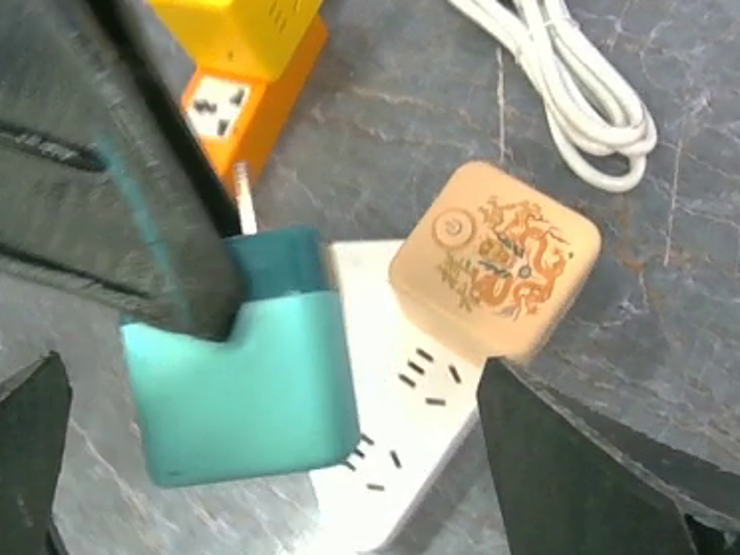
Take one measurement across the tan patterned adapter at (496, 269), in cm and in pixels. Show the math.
True size ~ 5.8 cm
Edge pixels: (421, 219), (563, 314)
Size in pixels = sqrt((563 - 421)**2 + (314 - 219)**2) = 171 px
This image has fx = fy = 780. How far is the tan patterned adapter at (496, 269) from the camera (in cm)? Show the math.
Distance from the camera = focal length * true size / size in pixels = 780 * 5.8 / 171 = 26.5 cm
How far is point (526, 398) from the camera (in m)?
0.12
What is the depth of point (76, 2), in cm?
13.8
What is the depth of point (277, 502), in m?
0.36
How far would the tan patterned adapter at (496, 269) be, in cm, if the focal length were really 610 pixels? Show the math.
Distance from the camera = focal length * true size / size in pixels = 610 * 5.8 / 171 = 20.7 cm
